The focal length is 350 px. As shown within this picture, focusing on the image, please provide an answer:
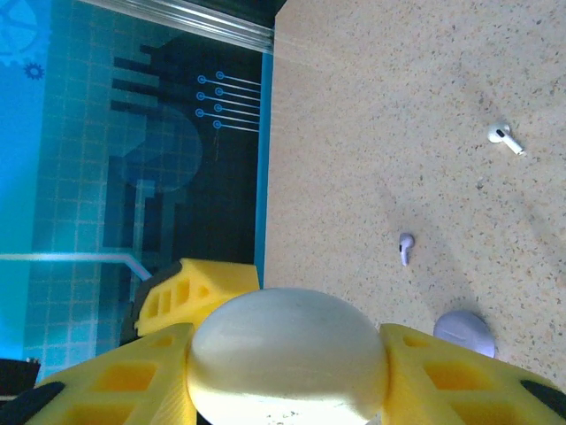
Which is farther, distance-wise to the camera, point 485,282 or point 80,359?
point 80,359

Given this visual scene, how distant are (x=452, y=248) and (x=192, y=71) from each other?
648 millimetres

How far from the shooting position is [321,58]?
0.542 m

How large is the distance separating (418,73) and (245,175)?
48.2 centimetres

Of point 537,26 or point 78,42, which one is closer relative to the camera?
point 537,26

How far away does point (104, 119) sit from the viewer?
0.660 metres

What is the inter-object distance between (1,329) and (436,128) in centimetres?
72.0

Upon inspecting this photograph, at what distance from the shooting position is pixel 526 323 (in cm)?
24.8

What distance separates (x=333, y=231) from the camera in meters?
0.479

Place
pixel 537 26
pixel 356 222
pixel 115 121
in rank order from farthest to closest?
pixel 115 121 > pixel 356 222 > pixel 537 26

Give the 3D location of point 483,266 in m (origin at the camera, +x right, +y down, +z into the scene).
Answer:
(0.162, 0.041, 0.280)

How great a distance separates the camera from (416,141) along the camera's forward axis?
14.00 inches

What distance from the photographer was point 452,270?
1.005 ft

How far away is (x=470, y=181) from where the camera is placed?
0.296m

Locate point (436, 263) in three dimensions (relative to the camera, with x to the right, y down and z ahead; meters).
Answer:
(0.142, 0.044, 0.323)

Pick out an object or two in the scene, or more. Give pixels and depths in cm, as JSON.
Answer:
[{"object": "charging case", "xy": [288, 354], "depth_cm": 7.2}, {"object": "white earbud", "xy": [505, 139], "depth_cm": 26.1}]

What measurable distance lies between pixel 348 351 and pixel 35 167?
0.711m

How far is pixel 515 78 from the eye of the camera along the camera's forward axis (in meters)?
0.267
